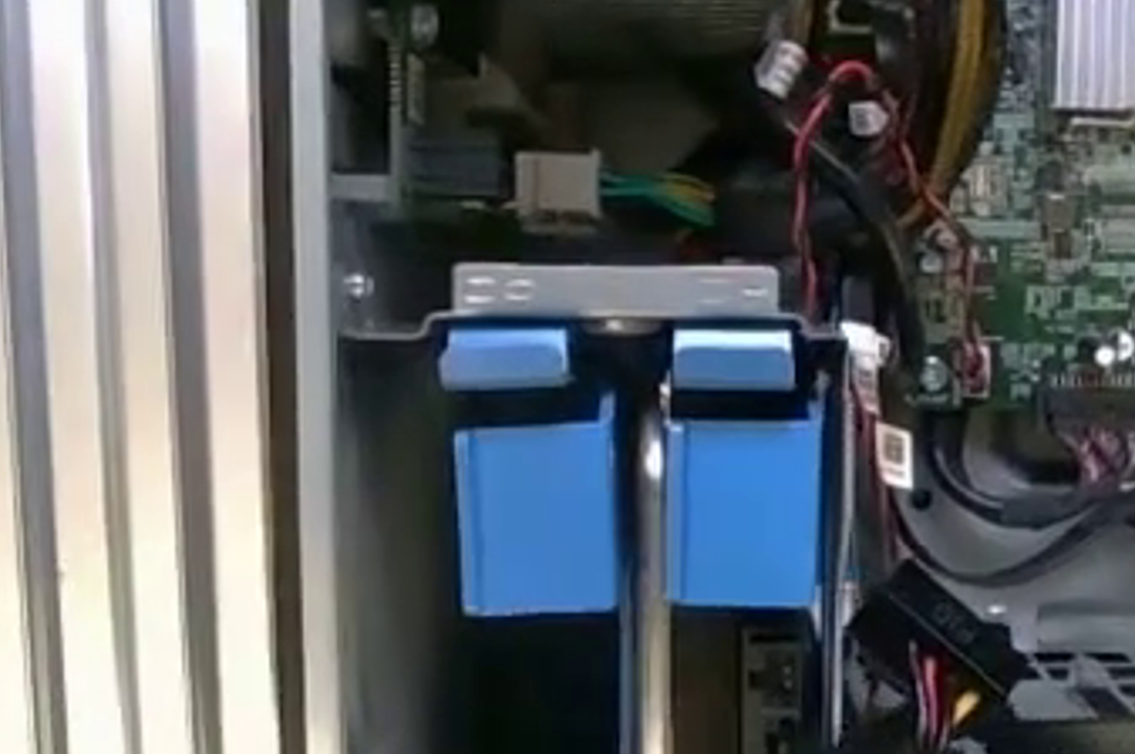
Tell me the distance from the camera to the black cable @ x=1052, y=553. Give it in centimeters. Approximately 33.3 cm.
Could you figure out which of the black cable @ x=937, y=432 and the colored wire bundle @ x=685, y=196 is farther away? The black cable.
